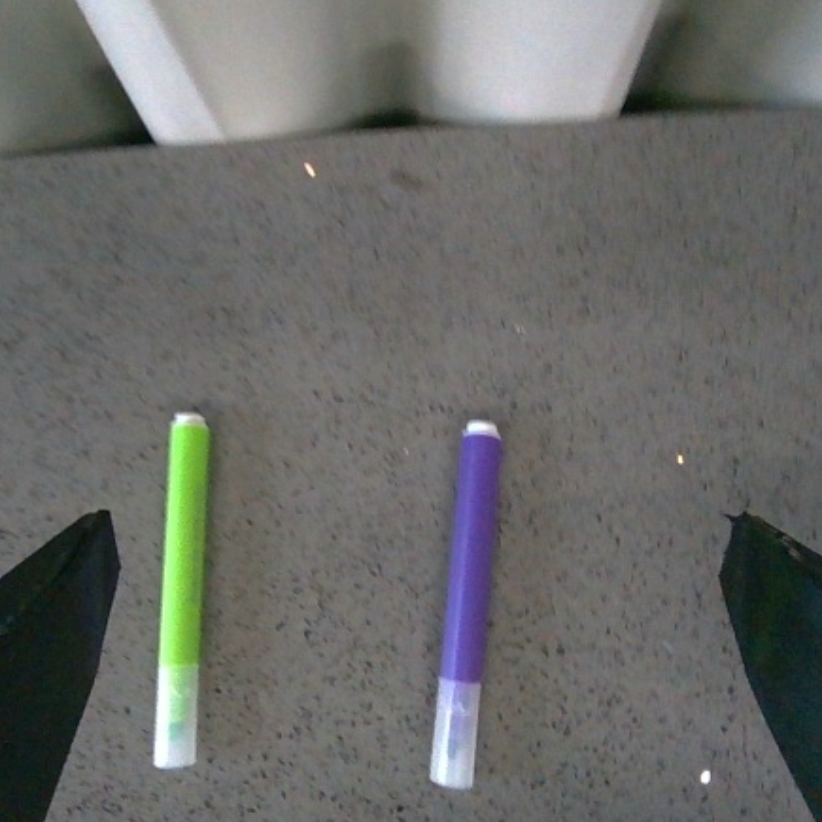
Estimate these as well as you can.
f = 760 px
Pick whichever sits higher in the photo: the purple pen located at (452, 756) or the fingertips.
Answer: In the photo, the fingertips appear higher than the purple pen located at (452, 756).
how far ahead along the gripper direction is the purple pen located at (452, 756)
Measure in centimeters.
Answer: Still 8.4 centimeters.
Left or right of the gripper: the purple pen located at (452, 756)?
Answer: Right, I think.
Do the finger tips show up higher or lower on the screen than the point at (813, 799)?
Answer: The finger tips are higher in the 2D image.
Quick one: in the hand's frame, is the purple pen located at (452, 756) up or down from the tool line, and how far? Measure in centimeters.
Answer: It's 17.3 centimeters down.
